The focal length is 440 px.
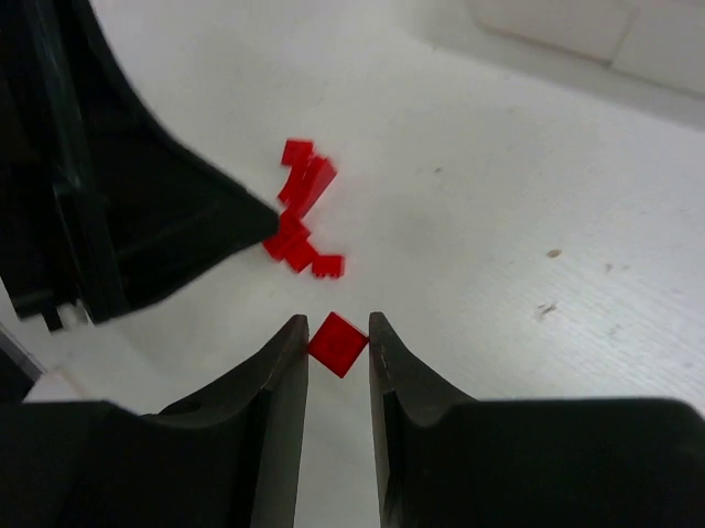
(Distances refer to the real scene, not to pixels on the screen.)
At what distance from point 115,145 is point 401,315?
0.141m

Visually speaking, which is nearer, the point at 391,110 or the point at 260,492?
the point at 260,492

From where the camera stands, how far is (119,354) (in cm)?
24.1

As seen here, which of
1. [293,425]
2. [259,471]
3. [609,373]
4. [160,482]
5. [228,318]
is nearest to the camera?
[160,482]

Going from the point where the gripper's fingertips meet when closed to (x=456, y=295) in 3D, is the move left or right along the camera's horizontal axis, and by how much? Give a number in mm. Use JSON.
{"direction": "right", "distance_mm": 54}

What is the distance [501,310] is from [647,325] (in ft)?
0.204

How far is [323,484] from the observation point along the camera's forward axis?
8.05 inches

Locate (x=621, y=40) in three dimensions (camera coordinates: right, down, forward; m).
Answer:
(0.122, -0.104, 0.196)

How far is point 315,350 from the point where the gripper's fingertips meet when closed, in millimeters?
13

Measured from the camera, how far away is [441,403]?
7.5cm

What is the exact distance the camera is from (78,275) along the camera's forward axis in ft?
0.411

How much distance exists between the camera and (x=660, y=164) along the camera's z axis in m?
0.204

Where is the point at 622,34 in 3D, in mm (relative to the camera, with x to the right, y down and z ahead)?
(120, -104, 193)

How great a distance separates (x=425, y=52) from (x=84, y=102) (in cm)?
18.7

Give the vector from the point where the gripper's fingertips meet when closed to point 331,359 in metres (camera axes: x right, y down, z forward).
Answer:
(-0.003, 0.011, -0.007)

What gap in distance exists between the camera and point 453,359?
20.5 cm

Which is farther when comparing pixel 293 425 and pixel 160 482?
pixel 293 425

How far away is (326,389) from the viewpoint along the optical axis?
21.4 cm

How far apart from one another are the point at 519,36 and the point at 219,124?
0.574 ft

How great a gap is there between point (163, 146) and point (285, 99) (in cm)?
13.4

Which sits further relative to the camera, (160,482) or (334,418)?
(334,418)

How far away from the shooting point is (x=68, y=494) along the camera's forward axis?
3.1 cm

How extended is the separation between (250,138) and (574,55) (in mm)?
181

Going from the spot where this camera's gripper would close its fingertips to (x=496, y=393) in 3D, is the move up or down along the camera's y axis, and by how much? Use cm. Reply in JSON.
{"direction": "down", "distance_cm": 3.8}

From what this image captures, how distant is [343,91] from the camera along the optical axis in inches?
9.75

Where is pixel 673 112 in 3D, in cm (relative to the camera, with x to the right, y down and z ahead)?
(15.4, -7.5, 20.8)

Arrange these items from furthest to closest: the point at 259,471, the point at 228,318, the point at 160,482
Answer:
the point at 228,318, the point at 259,471, the point at 160,482
